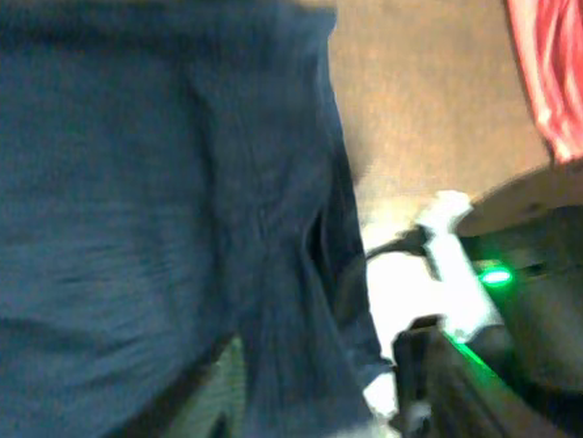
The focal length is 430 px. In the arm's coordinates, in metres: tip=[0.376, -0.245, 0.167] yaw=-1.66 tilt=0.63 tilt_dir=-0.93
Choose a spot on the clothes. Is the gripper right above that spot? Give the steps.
Clothes: at (88, 202)
Going straight down, the gripper lands at: (191, 244)
Error right in the image ≈ -0.052 m
Error up in the image ≈ 0.025 m
Image right, in the arm's axes = (cos(yaw), sin(yaw)) = (cos(-1.66), sin(-1.66)) = (-0.089, -0.996)
Image up, in the arm's axes = (-sin(yaw), cos(yaw)) = (0.996, -0.089)
Move = error right × image right + error up × image up = -0.052 × (-0.089, -0.996) + 0.025 × (0.996, -0.089) = (0.030, 0.050) m
Goal = tip + move = (0.376, -0.245) + (0.030, 0.050) = (0.406, -0.195) m
Distance to move = √(0.030² + 0.050²) = 0.058 m
Lined up (within 0.02 m)? 0.058 ≥ 0.02, so no
